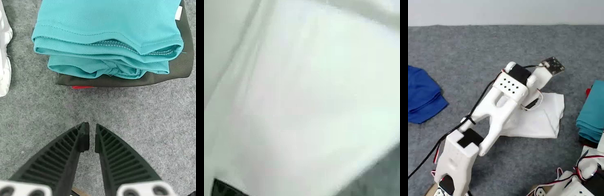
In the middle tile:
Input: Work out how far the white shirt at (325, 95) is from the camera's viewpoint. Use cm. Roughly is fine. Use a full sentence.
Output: Looking through the camera, the white shirt at (325, 95) is about 17cm away.
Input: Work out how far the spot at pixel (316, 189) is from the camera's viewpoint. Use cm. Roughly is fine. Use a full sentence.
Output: Looking through the camera, the spot at pixel (316, 189) is about 18cm away.
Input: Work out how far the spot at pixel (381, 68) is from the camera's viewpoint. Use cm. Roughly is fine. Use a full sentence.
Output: Looking through the camera, the spot at pixel (381, 68) is about 17cm away.
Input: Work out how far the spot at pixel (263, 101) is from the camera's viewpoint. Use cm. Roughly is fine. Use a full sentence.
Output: Looking through the camera, the spot at pixel (263, 101) is about 17cm away.
